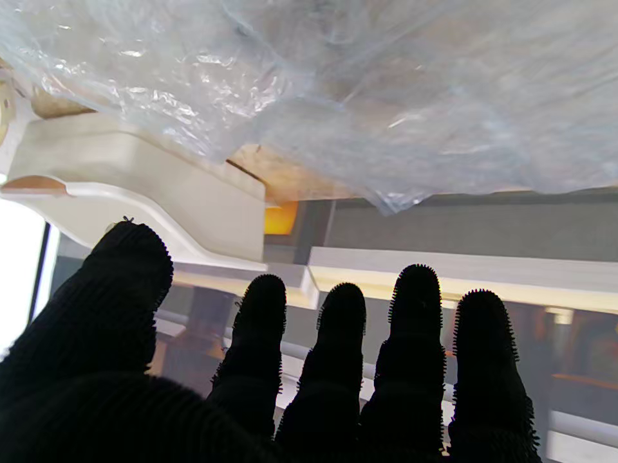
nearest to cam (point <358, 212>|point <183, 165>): point <183, 165>
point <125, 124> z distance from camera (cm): 32
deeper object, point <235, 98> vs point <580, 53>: point <235, 98>
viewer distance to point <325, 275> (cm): 54
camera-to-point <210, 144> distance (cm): 35
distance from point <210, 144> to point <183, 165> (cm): 5
